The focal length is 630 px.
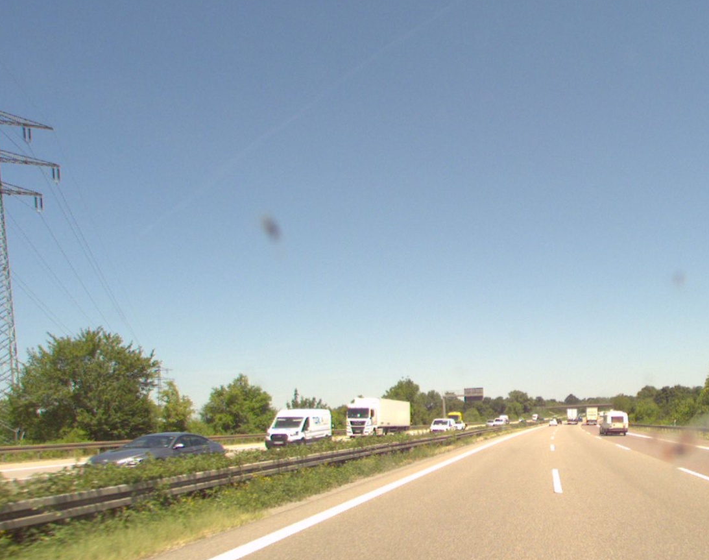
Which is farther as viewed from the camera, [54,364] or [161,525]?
[54,364]

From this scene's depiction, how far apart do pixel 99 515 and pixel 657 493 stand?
9419 mm

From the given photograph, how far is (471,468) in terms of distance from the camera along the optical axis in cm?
1877

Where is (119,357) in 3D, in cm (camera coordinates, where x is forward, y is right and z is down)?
(4711, -1476, 541)

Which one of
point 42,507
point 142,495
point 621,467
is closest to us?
point 42,507

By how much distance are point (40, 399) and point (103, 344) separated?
19.1 ft

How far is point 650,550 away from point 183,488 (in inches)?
311

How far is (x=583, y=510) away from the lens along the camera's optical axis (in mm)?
9245

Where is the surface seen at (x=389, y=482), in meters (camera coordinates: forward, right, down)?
(15.60, 0.86, 4.95)

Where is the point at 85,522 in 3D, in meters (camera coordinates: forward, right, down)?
(8.86, -3.34, 3.12)

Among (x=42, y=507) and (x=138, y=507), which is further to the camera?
(x=138, y=507)

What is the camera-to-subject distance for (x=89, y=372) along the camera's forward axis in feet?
151

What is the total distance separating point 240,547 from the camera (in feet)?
25.8

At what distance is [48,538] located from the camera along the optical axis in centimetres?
804

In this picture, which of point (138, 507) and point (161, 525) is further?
point (138, 507)

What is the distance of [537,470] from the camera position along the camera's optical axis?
1734cm

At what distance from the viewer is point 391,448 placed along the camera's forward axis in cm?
2295

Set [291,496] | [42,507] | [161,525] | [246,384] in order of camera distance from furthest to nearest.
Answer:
1. [246,384]
2. [291,496]
3. [161,525]
4. [42,507]

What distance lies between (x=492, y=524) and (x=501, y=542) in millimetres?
1332

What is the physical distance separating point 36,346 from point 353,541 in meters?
45.6

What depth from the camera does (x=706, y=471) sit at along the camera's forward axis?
1483 cm

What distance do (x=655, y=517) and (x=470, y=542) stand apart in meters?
3.19

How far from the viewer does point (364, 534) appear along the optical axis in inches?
327
